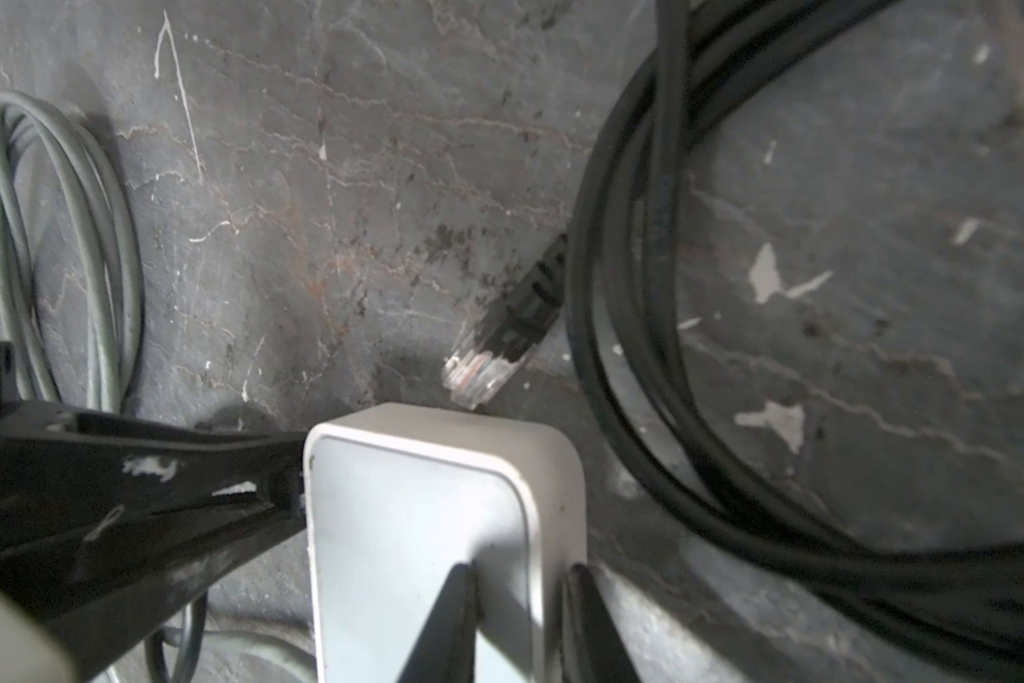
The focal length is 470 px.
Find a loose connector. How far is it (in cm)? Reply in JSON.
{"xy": [479, 370], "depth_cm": 10.5}
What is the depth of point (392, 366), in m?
0.14
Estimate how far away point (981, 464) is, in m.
0.07
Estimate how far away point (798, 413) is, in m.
0.08
